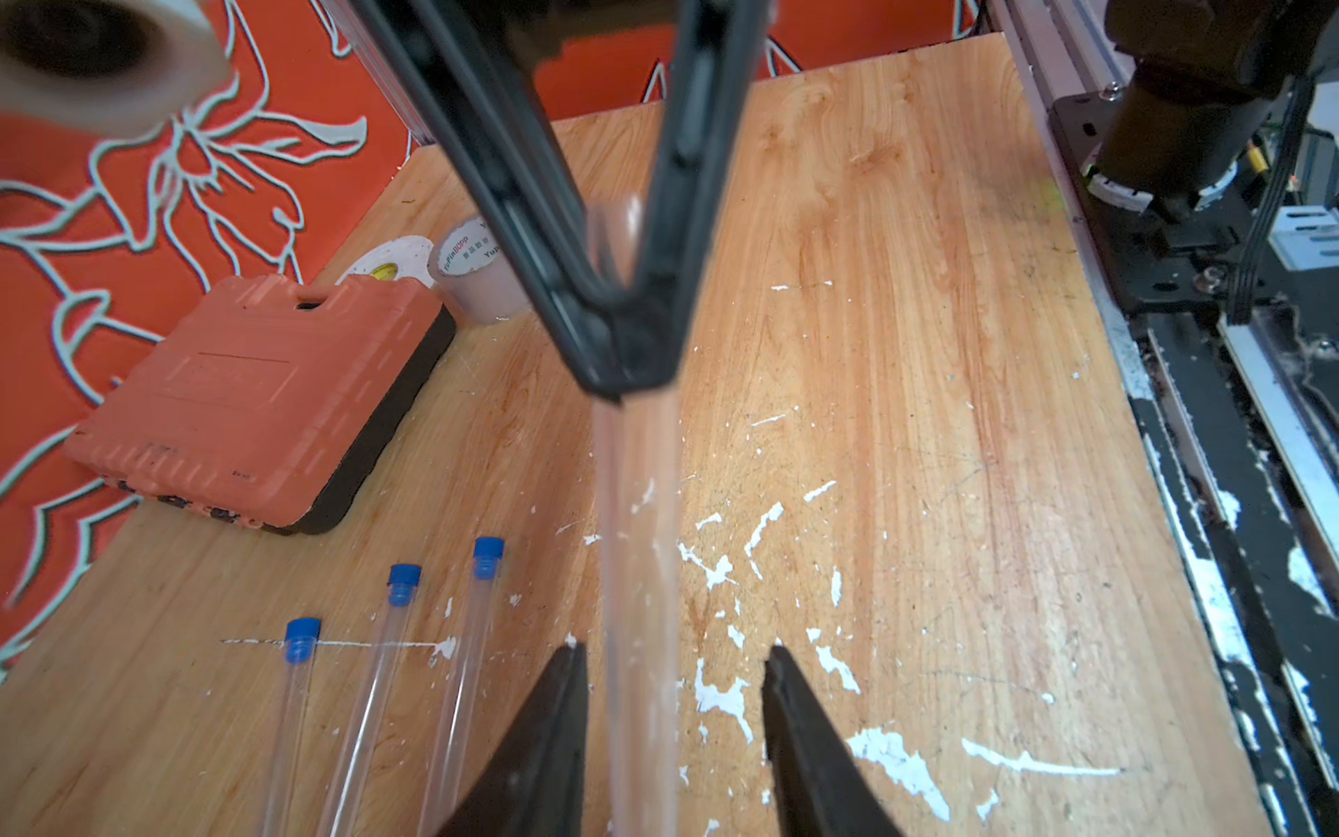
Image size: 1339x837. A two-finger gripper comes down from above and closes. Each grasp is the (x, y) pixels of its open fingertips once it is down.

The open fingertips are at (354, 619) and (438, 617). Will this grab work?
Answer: No

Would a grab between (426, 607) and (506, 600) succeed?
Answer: No

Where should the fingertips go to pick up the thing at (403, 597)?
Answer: [[384, 582], [430, 591]]

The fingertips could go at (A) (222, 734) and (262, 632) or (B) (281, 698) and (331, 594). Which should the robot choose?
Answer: B

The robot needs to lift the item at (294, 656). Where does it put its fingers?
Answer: [[288, 695], [324, 597]]

